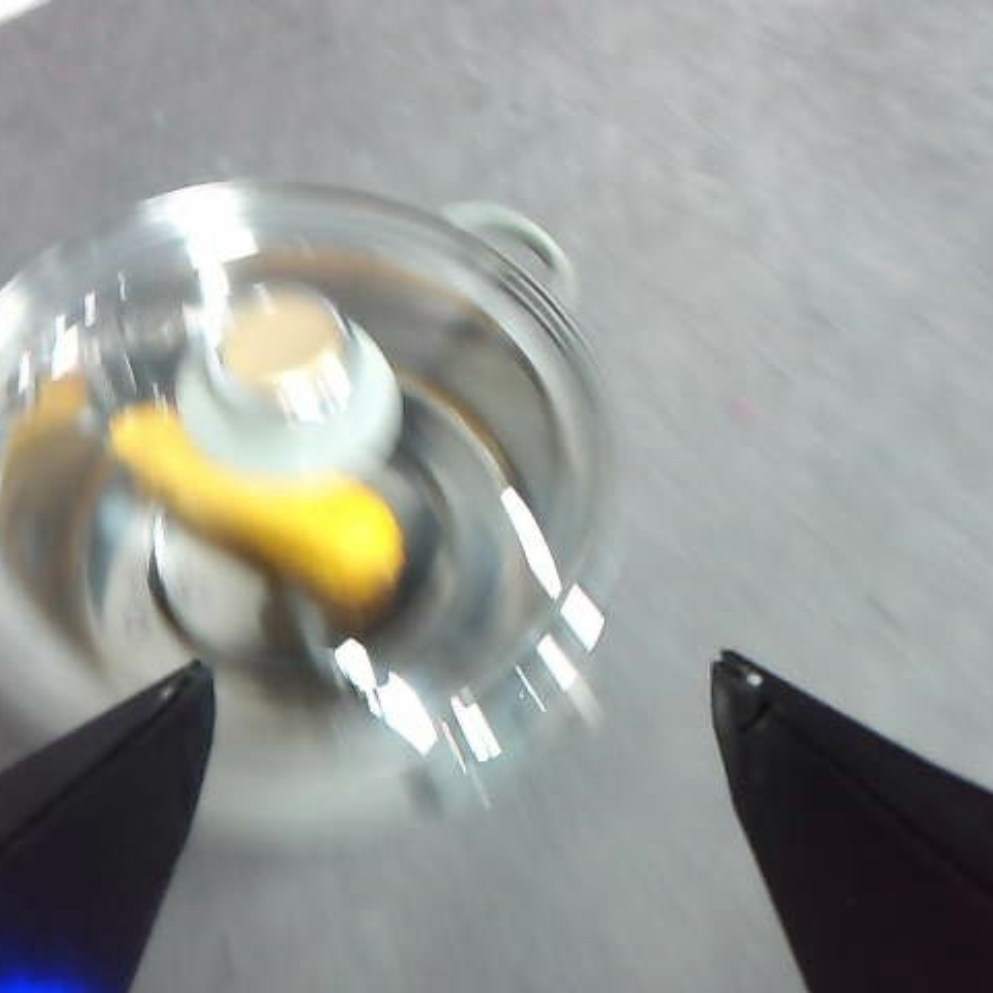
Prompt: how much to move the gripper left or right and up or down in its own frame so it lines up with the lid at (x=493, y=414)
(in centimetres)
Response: 1.3 cm to the right, 4.1 cm down

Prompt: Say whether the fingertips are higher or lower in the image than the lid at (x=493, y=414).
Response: lower

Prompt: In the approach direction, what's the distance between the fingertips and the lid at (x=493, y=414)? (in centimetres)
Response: approximately 29.4 cm

